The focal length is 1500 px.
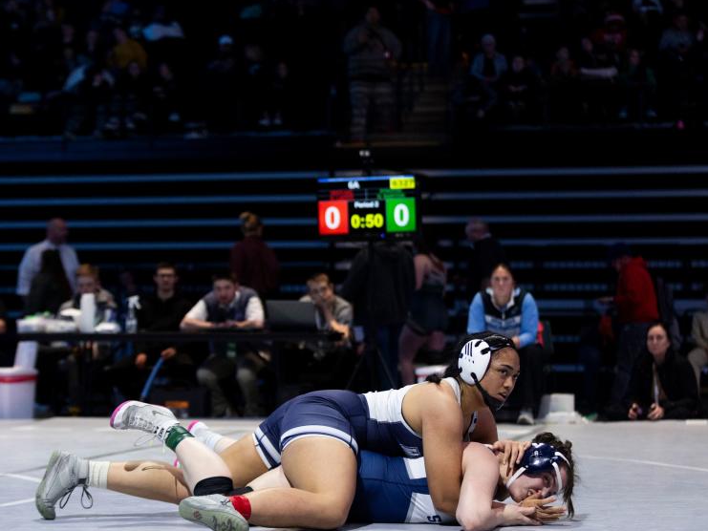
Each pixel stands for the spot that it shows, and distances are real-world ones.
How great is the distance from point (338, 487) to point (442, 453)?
0.45 meters

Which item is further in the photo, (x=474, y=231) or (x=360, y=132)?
(x=360, y=132)

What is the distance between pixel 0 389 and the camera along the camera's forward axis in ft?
42.6

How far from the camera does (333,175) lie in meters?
17.0

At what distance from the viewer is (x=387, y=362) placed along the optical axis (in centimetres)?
1311

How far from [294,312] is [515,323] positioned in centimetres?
196

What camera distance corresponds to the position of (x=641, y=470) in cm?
874

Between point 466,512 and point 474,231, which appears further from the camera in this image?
point 474,231

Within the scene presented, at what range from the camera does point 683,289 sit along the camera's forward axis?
16132mm

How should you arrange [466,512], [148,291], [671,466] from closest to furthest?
[466,512] → [671,466] → [148,291]

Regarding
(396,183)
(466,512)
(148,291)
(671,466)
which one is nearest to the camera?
(466,512)

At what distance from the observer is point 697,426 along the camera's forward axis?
38.6 ft

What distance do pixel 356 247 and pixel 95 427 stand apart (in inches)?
217

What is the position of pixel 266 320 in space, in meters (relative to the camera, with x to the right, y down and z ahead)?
(-0.77, 0.48, 13.20)

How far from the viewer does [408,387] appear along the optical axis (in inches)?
252

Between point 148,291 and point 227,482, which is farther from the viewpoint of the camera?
point 148,291

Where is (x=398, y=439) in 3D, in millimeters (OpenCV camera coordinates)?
(190, 739, 6360)

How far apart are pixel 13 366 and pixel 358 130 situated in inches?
215

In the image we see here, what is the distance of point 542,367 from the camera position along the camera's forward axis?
40.7 feet

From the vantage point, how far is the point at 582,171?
16874 millimetres

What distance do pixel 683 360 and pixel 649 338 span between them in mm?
359

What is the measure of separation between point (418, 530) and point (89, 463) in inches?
58.0

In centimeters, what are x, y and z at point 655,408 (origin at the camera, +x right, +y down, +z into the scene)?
(246, 116, 1222)
